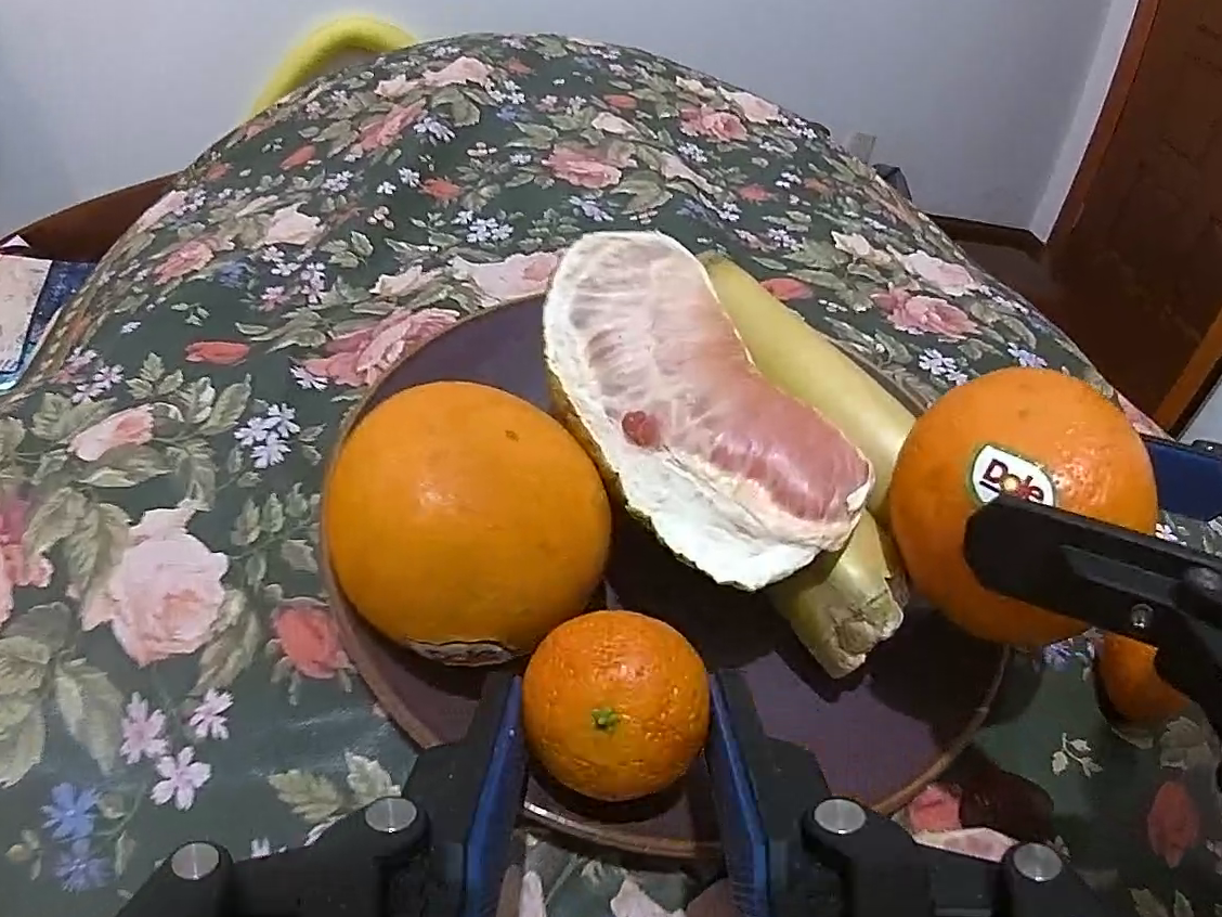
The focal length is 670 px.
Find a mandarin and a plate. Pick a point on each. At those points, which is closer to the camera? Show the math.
Mandarin: at (614, 704), depth ≈ 10.3 cm
Plate: at (943, 753), depth ≈ 13.6 cm
Comparison: 10.3 < 13.6
Answer: mandarin
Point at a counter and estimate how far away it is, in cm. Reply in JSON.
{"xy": [75, 581], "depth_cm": 13.4}
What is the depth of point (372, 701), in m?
0.141
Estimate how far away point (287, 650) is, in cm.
14.4
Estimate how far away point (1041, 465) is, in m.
0.114
